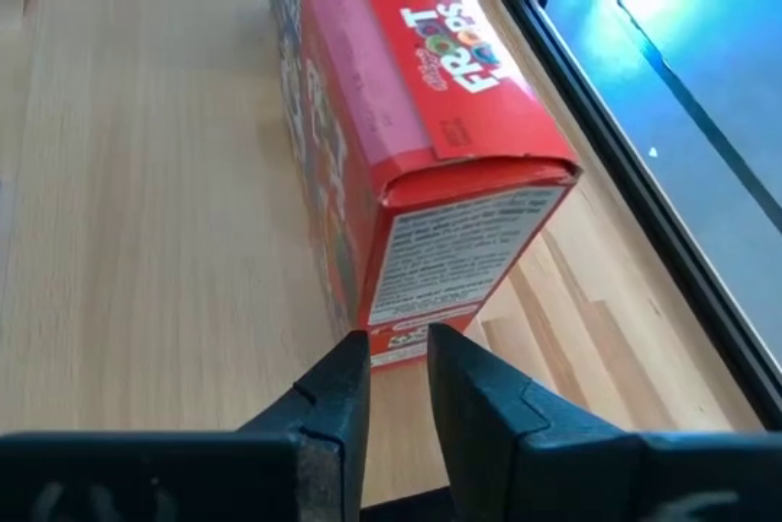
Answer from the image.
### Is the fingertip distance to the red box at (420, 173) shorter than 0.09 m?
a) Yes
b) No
a

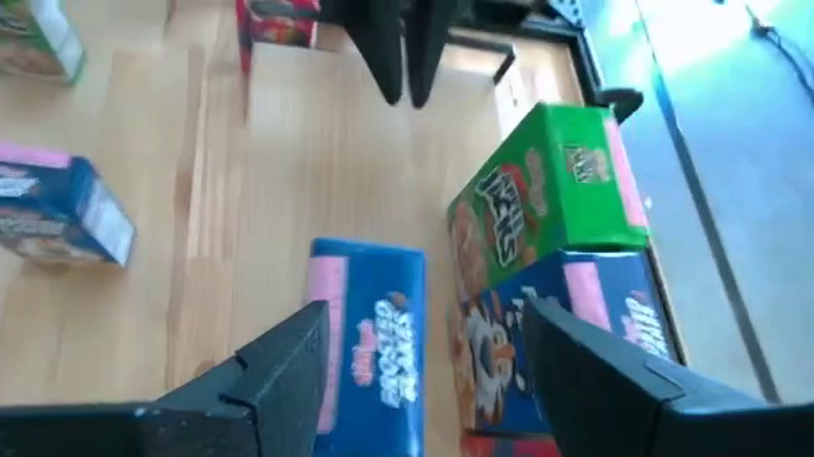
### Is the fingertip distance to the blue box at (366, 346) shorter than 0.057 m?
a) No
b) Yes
b

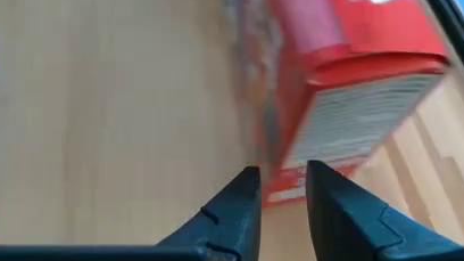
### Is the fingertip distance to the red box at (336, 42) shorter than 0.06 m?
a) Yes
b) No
a

